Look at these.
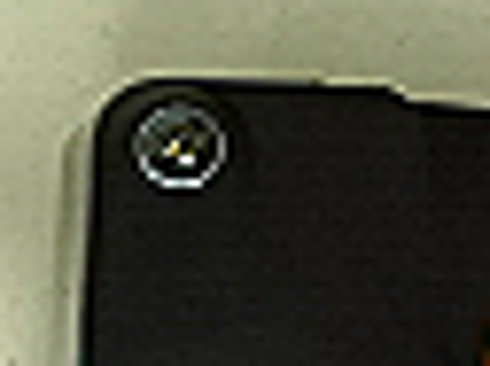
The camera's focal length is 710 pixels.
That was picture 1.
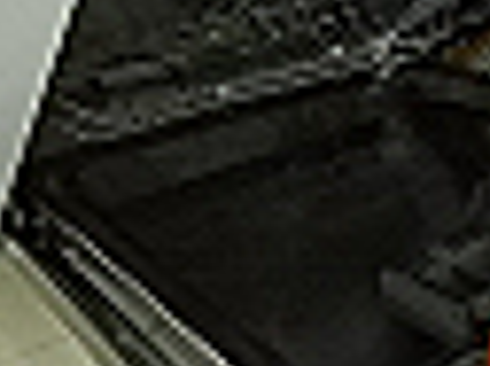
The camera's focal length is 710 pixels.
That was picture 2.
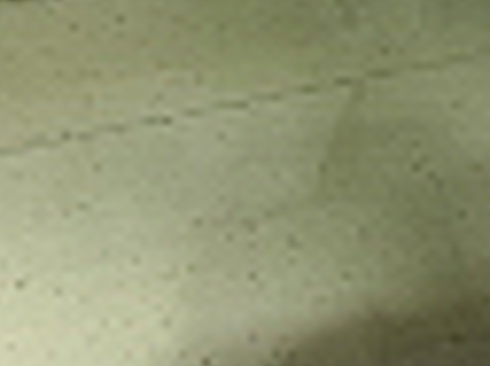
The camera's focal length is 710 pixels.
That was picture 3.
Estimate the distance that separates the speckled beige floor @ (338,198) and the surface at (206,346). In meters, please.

0.188 metres.

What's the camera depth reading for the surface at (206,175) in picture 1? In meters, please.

0.466 metres.

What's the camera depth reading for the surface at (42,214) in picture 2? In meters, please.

0.671 metres.

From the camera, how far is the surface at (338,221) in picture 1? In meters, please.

0.472 metres.

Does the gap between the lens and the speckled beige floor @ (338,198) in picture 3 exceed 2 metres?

No.

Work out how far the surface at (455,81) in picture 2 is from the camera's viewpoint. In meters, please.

0.876 metres.

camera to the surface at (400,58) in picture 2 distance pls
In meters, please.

0.914 metres.

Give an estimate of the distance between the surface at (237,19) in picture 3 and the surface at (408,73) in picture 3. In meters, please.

0.191 metres.

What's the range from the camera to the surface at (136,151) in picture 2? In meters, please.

0.750 metres.

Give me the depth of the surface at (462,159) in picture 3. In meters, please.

0.724 metres.

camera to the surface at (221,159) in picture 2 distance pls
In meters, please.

0.765 metres.

